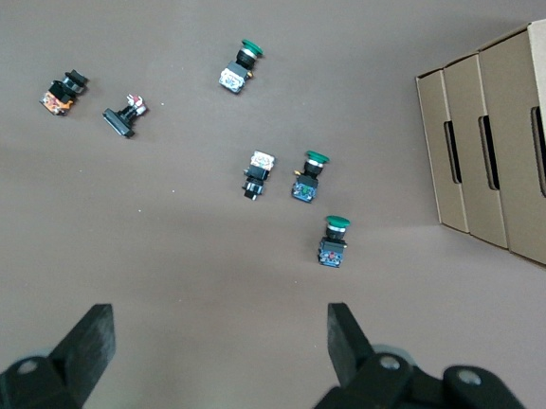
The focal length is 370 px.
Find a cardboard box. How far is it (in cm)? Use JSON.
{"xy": [439, 132], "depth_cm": 53.2}
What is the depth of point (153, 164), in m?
0.61
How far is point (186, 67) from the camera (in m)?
0.59
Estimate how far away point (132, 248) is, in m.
0.63
